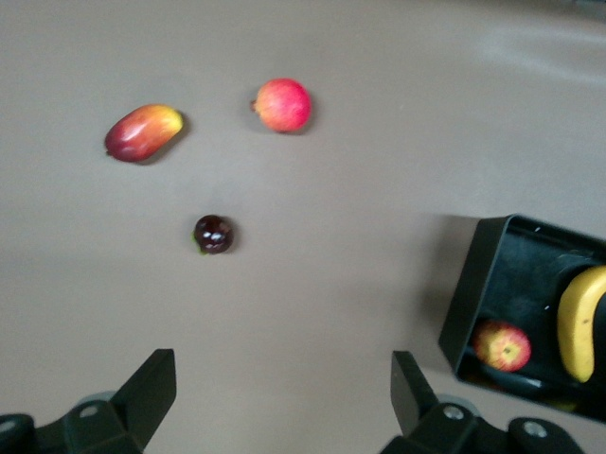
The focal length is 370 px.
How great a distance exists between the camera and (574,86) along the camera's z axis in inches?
21.93

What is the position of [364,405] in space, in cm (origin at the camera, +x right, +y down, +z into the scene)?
(9.7, 29.2, 61.2)

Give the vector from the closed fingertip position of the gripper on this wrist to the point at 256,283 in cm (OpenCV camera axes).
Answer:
(-7.1, 2.3, 43.5)

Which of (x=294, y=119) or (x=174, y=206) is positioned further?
(x=174, y=206)

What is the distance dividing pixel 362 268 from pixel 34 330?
564 mm

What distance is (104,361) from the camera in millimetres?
620

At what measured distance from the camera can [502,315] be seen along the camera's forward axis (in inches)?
23.38

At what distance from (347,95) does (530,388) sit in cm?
55.4

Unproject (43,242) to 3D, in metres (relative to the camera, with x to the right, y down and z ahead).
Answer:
(-0.437, 0.019, 0.605)

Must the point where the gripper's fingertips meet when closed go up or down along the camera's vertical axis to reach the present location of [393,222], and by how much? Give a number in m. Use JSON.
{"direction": "up", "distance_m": 0.076}

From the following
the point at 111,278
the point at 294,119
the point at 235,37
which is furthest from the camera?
the point at 111,278

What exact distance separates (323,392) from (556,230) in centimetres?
43.0

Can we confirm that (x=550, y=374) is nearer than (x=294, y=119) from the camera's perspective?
No

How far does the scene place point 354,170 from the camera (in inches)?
22.78

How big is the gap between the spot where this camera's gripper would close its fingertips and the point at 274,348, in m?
0.465

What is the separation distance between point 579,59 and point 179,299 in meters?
0.730

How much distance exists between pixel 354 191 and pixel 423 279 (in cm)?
18.1

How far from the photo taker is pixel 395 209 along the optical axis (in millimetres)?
582

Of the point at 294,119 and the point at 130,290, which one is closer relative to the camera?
the point at 294,119

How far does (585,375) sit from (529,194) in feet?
0.935

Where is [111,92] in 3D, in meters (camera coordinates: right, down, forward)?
(-0.311, -0.222, 0.580)

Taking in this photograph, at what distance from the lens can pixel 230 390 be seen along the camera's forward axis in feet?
2.024

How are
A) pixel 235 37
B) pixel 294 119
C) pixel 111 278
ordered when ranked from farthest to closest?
pixel 111 278 > pixel 235 37 > pixel 294 119

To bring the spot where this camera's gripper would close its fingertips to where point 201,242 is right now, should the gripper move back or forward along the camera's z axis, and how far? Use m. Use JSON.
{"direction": "forward", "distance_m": 0.381}

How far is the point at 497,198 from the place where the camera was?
1.892 feet

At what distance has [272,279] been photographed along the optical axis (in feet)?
1.960

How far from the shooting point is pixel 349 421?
2.018 feet
